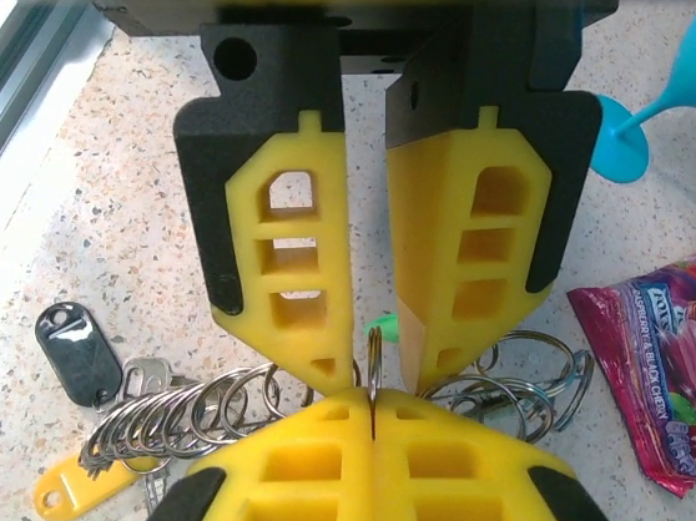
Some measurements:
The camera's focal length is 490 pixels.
Toward the black fob, the yellow-headed key must move in the image in this vertical direction: up.
Sliding the keys over to the yellow-headed key would move it in the image in this vertical direction: down.
Increasing the gripper's distance from the yellow-headed key requires a lateral move to the right.
To line up with the gripper, the keys should be shifted sideways, as seen in the image, to the right.
Decreasing the gripper's distance from the black fob requires a lateral move to the left.
